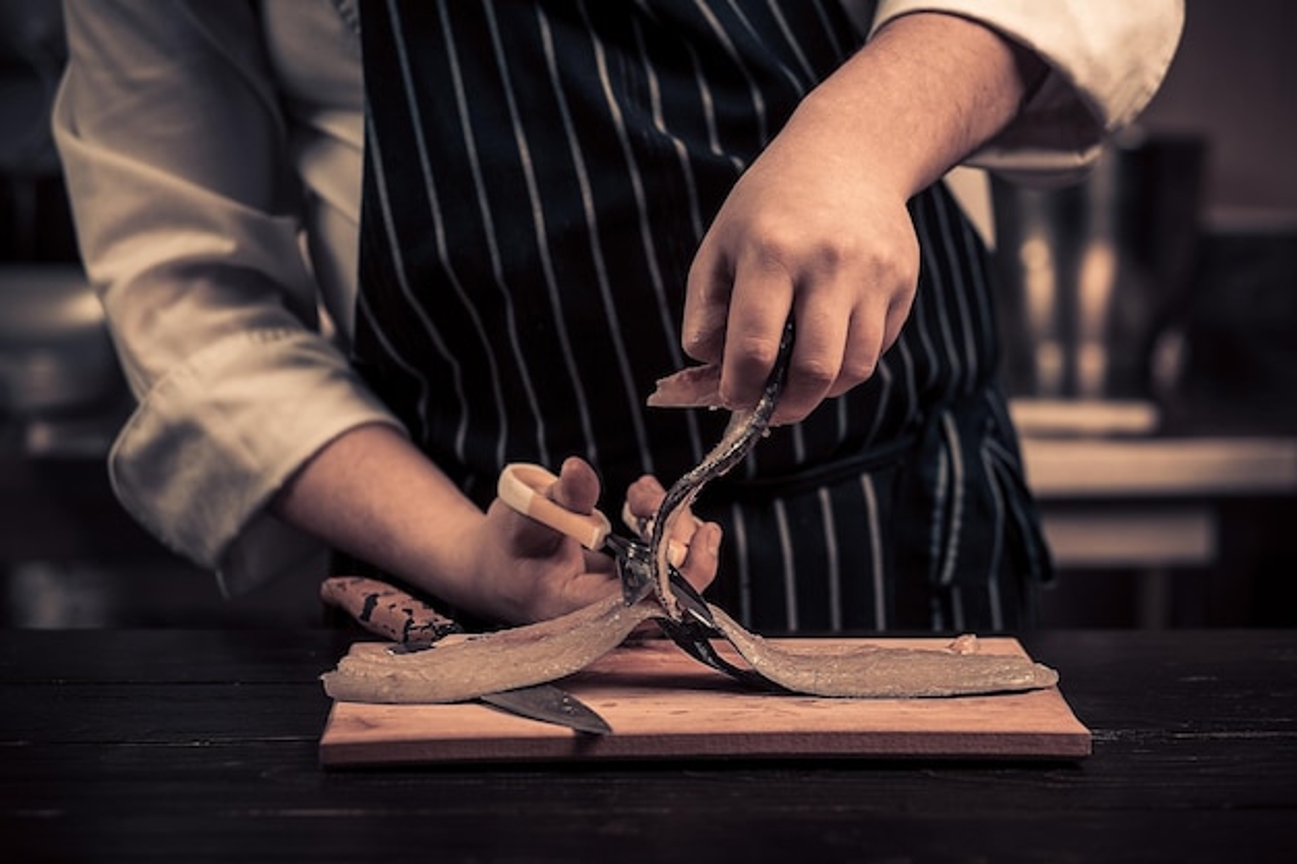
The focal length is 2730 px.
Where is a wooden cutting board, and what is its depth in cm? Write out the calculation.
Location: (711, 720)
Edges: (326, 726), (1072, 713)
Size in pixels = sqrt((1072 - 326)**2 + (726 - 713)**2) = 746 px
Actual size ~ 35.4 cm
Distance from the camera = focal length * actual size / size in pixels = 2730 * 35.4 / 746 = 129.5 cm
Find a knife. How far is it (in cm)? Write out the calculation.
Location: (431, 630)
Edges: (324, 581), (610, 734)
Size in pixels = sqrt((610 - 324)**2 + (734 - 581)**2) = 324 px
Actual size ~ 17.7 cm
Distance from the camera = focal length * actual size / size in pixels = 2730 * 17.7 / 324 = 149.1 cm
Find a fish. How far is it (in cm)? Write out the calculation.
Location: (620, 620)
Edges: (322, 676), (1055, 676)
Size in pixels = 1055 - 322 = 733 px
Actual size ~ 36.5 cm
Distance from the camera = focal length * actual size / size in pixels = 2730 * 36.5 / 733 = 135.9 cm
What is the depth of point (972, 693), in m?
1.34
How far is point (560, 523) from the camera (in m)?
1.45
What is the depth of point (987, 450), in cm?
170.7
